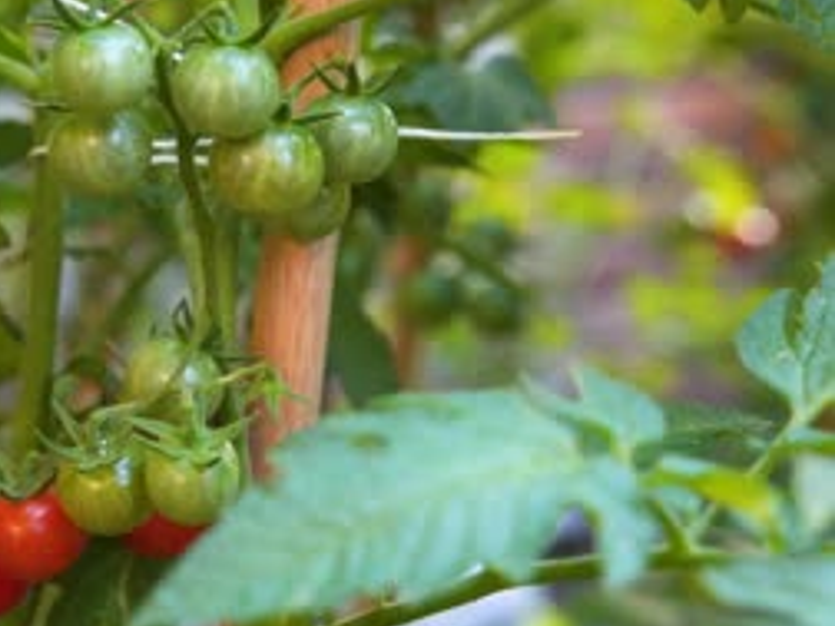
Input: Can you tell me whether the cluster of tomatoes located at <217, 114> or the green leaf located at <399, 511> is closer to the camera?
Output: The green leaf
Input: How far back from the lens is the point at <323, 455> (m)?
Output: About 0.560 metres
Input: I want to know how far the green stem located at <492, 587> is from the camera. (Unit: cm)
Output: About 62.1 centimetres
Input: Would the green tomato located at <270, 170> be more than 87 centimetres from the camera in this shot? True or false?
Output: False
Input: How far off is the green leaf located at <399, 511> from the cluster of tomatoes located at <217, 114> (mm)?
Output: About 129 millimetres
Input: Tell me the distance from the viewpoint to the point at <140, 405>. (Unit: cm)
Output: About 67.9 centimetres
